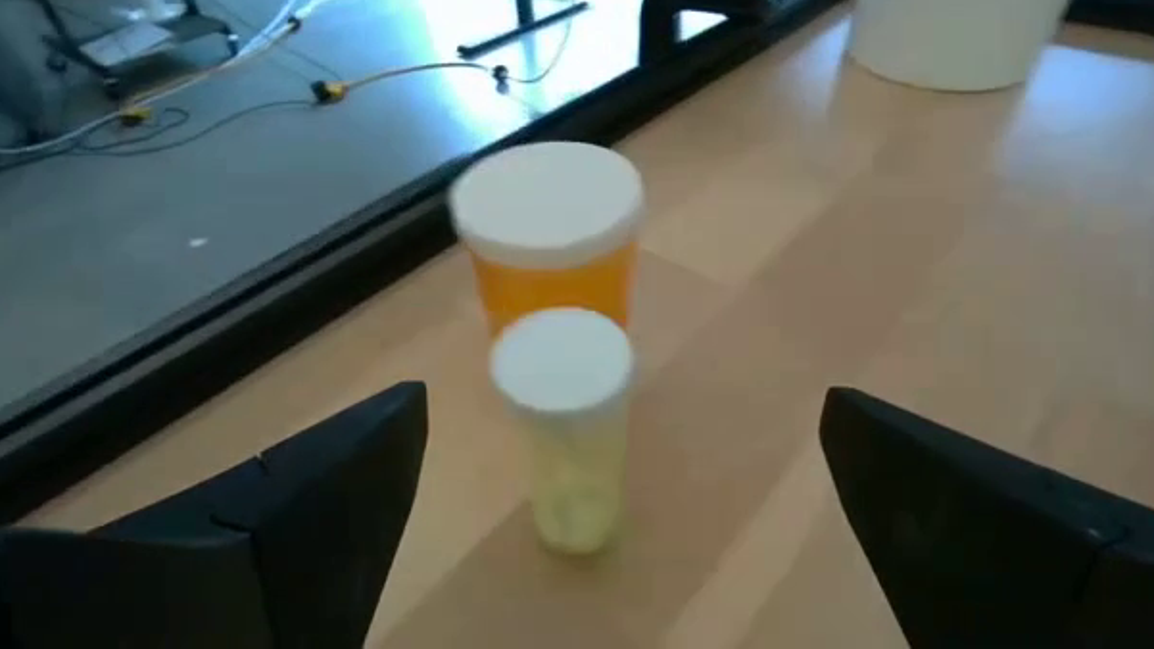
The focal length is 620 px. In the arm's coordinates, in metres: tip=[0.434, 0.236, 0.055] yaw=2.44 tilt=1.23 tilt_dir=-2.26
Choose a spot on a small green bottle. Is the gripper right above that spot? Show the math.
Small green bottle: pixel (565, 429)
Spot straight below the gripper: (627, 426)
Gap right in the picture ≈ -0.011 m
Gap up in the picture ≈ 0.000 m
Picture right, in the arm's axes = (cos(yaw), sin(yaw)) = (cos(2.44), sin(2.44)) = (-0.764, 0.645)
Picture up, in the arm's axes = (-sin(yaw), cos(yaw)) = (-0.645, -0.764)
Move = gap right × picture right + gap up × picture up = -0.011 × (-0.764, 0.645) + 0.000 × (-0.645, -0.764) = (0.008, -0.007) m
Goal = tip + move = (0.434, 0.236) + (0.008, -0.007) = (0.442, 0.229) m
Length of the move = √(0.008² + (-0.007)²) = 0.011 m
Lined up (within 0.02 m)? 0.011 < 0.02, so yes
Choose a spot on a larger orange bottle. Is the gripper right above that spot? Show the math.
Larger orange bottle: pixel (550, 237)
Spot straight below the gripper: (627, 426)
Gap right in the picture ≈ -0.015 m
Gap up in the picture ≈ 0.044 m
Picture right, in the arm's axes = (cos(yaw), sin(yaw)) = (cos(2.44), sin(2.44)) = (-0.764, 0.645)
Picture up, in the arm's axes = (-sin(yaw), cos(yaw)) = (-0.645, -0.764)
Move = gap right × picture right + gap up × picture up = -0.015 × (-0.764, 0.645) + 0.044 × (-0.645, -0.764) = (-0.017, -0.043) m
Goal = tip + move = (0.434, 0.236) + (-0.017, -0.043) = (0.417, 0.193) m
Length of the move = √((-0.017)² + (-0.043)²) = 0.046 m
Lined up (within 0.02 m)? 0.046 ≥ 0.02, so no
